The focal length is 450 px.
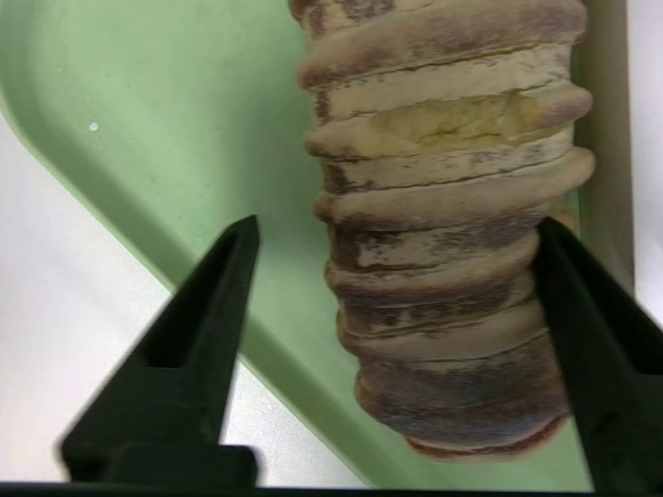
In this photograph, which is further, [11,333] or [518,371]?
[11,333]

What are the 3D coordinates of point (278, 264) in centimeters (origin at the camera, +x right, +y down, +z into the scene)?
(-1.7, 0.5, 14.7)

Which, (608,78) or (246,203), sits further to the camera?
(246,203)

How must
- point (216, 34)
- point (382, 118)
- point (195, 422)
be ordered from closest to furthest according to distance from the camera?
point (195, 422), point (382, 118), point (216, 34)

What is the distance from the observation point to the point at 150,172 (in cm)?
14.3

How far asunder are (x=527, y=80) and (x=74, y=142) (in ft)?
0.427

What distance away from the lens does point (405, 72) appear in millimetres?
88

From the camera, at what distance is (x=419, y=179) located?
93mm

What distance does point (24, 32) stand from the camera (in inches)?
5.17

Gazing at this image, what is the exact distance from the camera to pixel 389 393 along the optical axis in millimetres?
116

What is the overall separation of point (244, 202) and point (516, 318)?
8.6cm

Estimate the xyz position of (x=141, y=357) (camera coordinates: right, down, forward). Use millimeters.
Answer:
(-32, 19, 78)

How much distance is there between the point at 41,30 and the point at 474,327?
14.6 cm

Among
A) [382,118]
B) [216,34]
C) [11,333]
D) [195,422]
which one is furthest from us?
[11,333]

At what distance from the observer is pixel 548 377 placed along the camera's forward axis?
10.6 cm

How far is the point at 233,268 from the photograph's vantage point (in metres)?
0.100

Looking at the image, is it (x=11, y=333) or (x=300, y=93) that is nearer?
(x=300, y=93)

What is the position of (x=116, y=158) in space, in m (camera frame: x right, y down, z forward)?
(-0.067, -0.028, 0.143)

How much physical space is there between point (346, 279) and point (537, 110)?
56 millimetres

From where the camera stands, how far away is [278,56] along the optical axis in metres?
0.129

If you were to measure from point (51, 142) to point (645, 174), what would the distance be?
0.531 feet

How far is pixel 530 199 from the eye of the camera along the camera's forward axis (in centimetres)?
9.1

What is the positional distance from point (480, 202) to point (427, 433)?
0.064 meters
